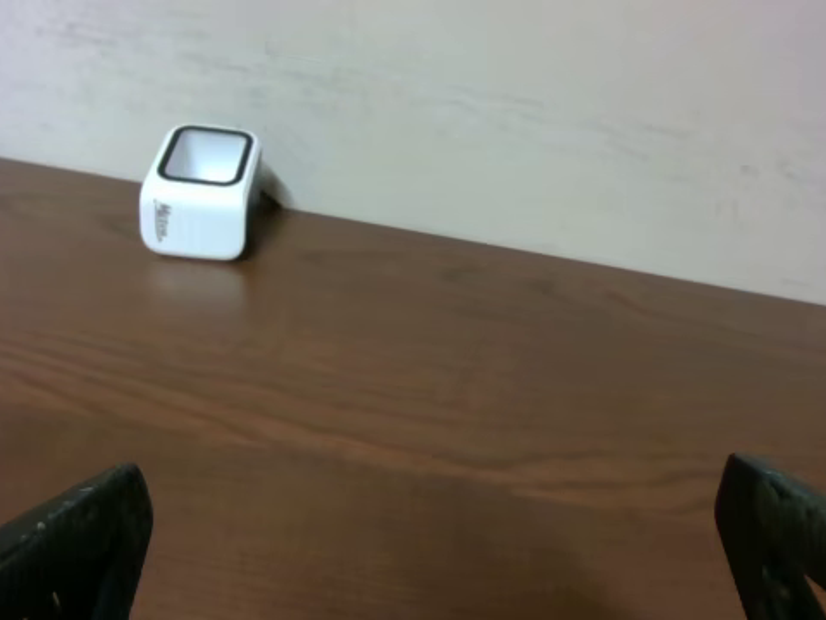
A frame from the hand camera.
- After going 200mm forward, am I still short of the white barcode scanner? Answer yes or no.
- Yes.
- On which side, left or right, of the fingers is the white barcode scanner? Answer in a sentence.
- The white barcode scanner is positioned to the gripper's left.
